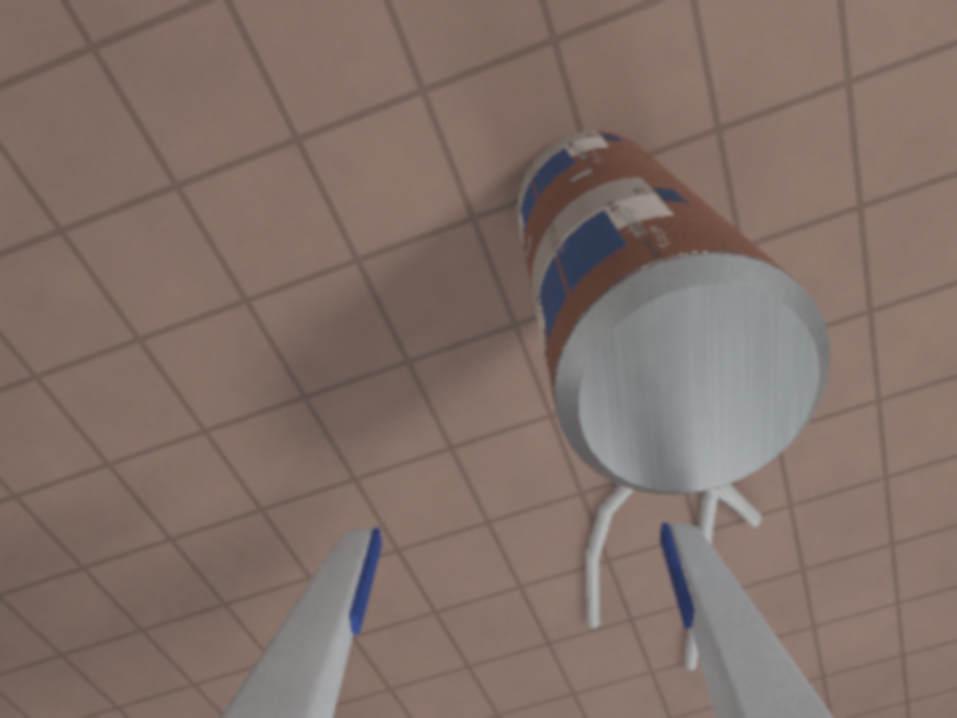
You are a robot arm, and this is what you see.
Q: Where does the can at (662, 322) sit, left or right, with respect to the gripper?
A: Right!
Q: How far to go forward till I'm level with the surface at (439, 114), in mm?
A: About 129 millimetres.
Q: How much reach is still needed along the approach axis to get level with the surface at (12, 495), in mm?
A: 122 millimetres in the pointing direction.
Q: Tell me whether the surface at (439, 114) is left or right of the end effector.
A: It's left for the surface at (439, 114).
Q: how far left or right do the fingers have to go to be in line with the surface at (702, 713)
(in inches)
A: Just about 4.3 inches right.
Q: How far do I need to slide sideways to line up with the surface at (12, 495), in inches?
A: Just about 8.6 inches left.
